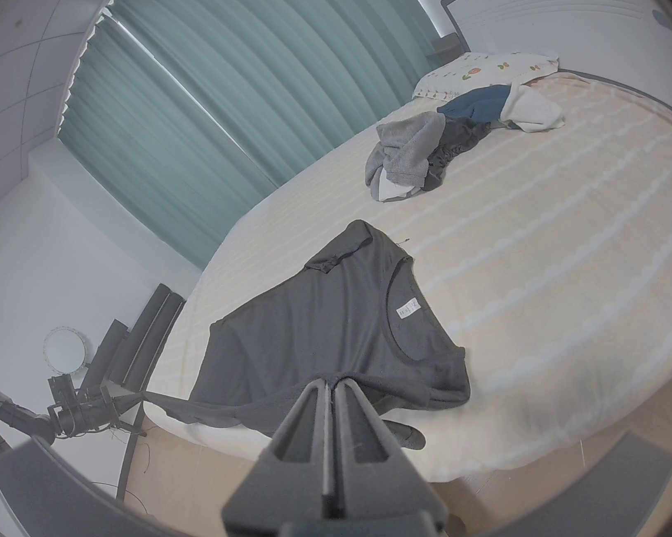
Operator: Depth estimate for pixel 250,151, please.
[1] 11 ft
[2] 5 ft
Robot: 2
Operator: What is the depth value of pixel 423,262?
[1] 1 ft
[2] 2 ft
Robot: 1
Operator: Where along the depth axis is pixel 453,277, counting from the camera?
[1] 2 ft
[2] 1 ft
Robot: 2
